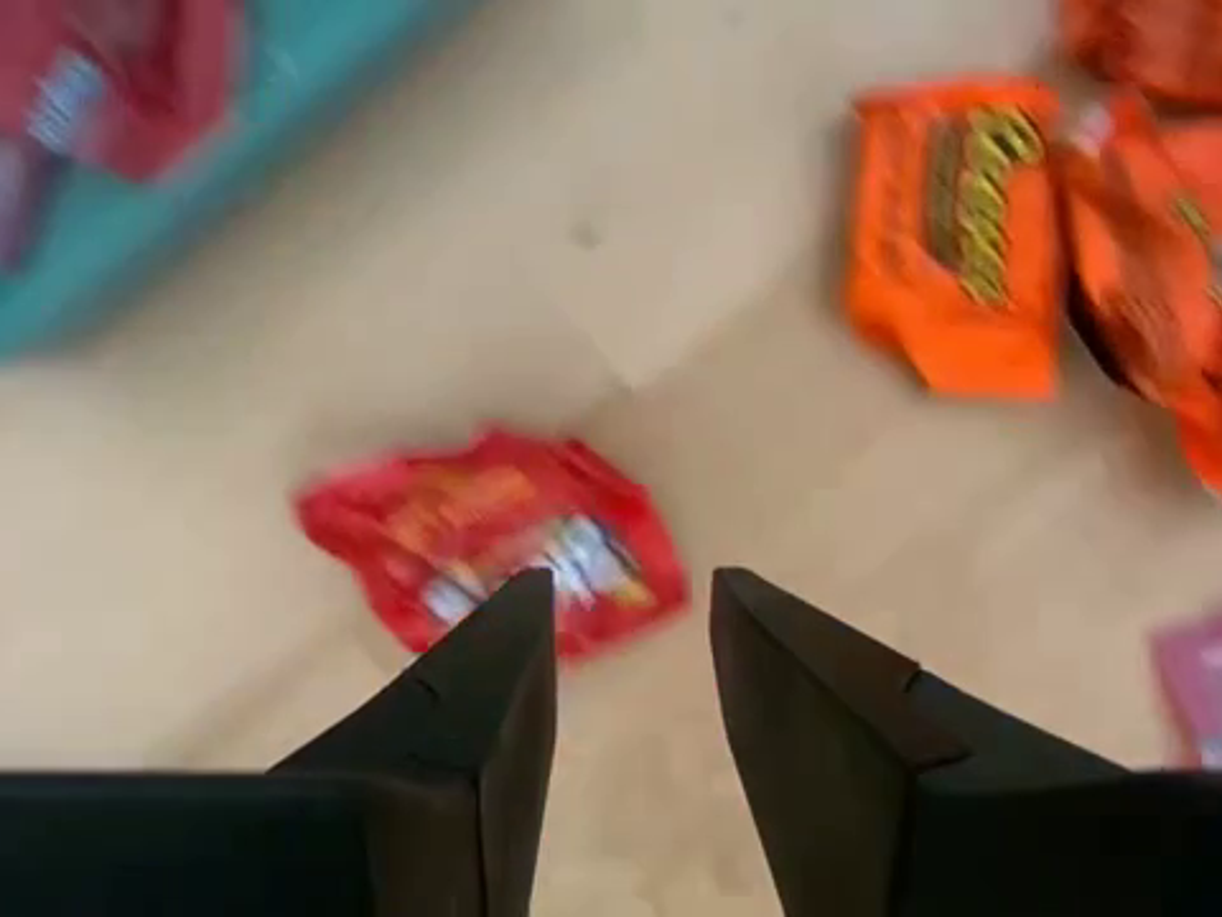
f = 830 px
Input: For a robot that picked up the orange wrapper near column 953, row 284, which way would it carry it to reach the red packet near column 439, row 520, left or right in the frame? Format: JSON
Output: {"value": "left"}
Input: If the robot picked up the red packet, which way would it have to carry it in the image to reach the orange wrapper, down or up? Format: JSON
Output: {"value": "up"}
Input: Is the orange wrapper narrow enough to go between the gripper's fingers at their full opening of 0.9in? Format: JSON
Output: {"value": false}
